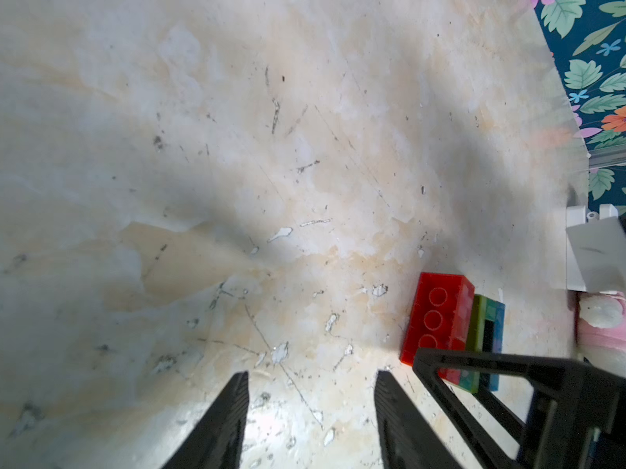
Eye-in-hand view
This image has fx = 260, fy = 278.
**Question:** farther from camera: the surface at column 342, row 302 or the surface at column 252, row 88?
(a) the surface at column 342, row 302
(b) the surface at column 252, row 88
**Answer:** (a)

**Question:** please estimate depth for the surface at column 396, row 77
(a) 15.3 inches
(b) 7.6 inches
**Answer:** (b)

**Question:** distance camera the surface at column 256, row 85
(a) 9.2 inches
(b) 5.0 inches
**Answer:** (b)

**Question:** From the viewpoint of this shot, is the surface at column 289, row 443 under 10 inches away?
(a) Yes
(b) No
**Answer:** (a)

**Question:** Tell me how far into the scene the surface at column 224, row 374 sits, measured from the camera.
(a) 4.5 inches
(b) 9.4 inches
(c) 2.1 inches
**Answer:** (a)

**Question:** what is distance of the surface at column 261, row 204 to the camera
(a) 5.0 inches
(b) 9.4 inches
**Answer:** (a)

